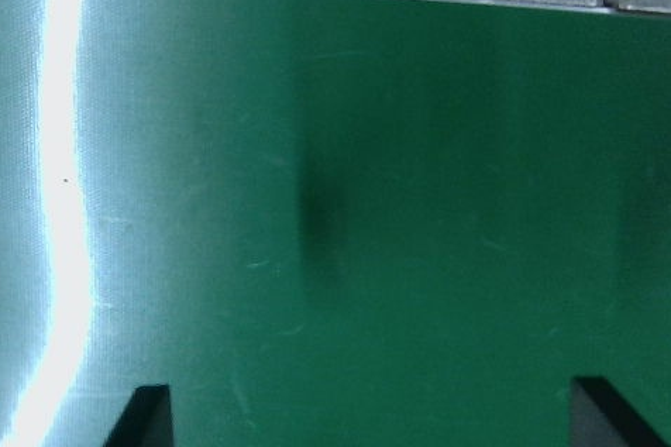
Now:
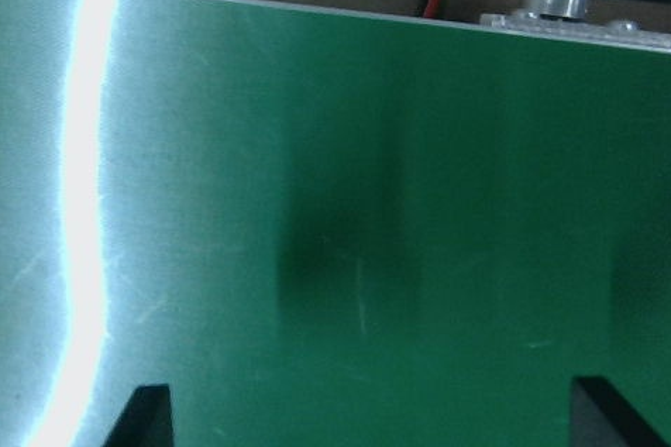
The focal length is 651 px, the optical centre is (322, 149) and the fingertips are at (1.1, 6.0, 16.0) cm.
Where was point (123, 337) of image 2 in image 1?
[112, 306]
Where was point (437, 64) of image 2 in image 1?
[381, 32]
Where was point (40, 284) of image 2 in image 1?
[21, 259]
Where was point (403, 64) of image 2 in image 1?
[353, 32]
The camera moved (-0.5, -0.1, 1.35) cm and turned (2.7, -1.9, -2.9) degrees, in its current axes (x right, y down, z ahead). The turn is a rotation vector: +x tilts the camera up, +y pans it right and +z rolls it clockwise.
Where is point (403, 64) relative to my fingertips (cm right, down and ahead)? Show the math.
In image 1: (353, 32)
Lens distortion: small
With the camera's turn undone = (353, 32) rotated by (-2.7, 1.9, 2.9) degrees = (379, 65)
Parallax in x = 379 - 403 = -24 px
Pixels from centre = 379 - 322 = 57 px
Depth = (focal length * move right - pixels from centre * move ahead) / parallax = (651 * (-0.5) - 57 * 1.35) / (-24) = (-325.5 - 76.95) / (-24) = -402.45 / (-24) = 16.8 cm
Right of the camera = (x - centre x) * depth / focal length = (403 - 322) * 16.8 / 651 = 2.1 cm
Down from the camera = (y - centre y) * depth / focal length = (64 - 149) * 16.8 / 651 = -2.2 cm
Offset = (right, down, depth) - fingertips = (2.1, -2.2, 16.8) - (1.1, 6.0, 16.0) = (1.0, -8.2, 0.8) cm
Between the fingers? no
